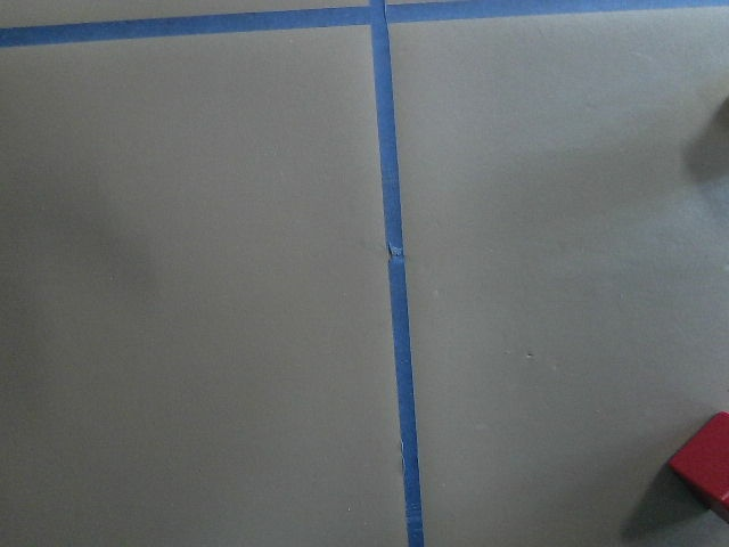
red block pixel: (706, 465)
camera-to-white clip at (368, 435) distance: white clip not found
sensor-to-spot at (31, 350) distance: 12 inches
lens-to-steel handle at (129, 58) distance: can't see any steel handle
